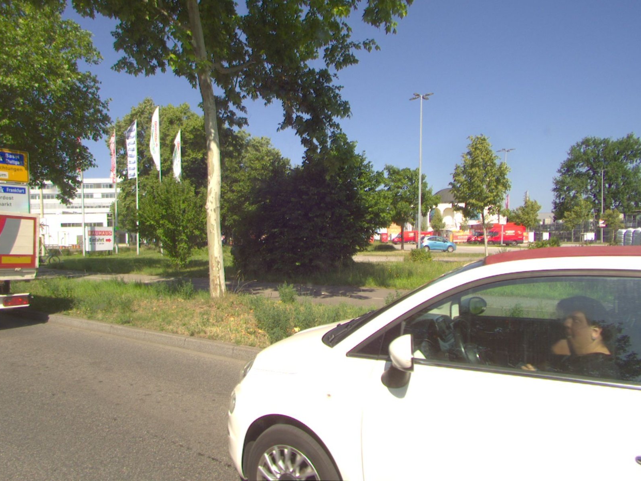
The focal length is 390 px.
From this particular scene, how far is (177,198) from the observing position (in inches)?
778

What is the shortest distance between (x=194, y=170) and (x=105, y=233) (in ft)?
68.8

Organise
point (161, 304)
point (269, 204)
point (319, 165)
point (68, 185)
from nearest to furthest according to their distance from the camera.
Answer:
1. point (161, 304)
2. point (319, 165)
3. point (269, 204)
4. point (68, 185)

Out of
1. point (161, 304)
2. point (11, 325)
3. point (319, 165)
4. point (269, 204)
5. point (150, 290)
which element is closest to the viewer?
point (11, 325)

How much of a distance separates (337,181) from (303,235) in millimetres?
2208

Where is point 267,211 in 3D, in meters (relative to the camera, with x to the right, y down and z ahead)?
(-2.11, -1.11, 15.56)

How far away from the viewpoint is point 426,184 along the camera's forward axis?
35530 millimetres

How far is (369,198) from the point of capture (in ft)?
51.6

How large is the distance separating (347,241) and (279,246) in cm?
285

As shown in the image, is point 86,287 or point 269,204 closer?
point 86,287

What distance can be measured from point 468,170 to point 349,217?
8.28 meters

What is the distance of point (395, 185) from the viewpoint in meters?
35.9

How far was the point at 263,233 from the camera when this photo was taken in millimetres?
17262

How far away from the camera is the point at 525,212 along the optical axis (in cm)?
4762

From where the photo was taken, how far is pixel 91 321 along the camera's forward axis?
7.29 metres

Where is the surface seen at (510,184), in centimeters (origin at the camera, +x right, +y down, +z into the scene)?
(918, -262, 1970)

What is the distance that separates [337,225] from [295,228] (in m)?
2.07

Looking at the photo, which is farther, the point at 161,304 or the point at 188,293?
the point at 188,293

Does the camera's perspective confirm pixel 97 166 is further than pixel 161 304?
Yes

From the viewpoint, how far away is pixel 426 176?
1431 inches

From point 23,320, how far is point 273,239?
1001 centimetres

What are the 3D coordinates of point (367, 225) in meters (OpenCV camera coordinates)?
(1.78, -0.53, 15.22)

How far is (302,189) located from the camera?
14.1 metres
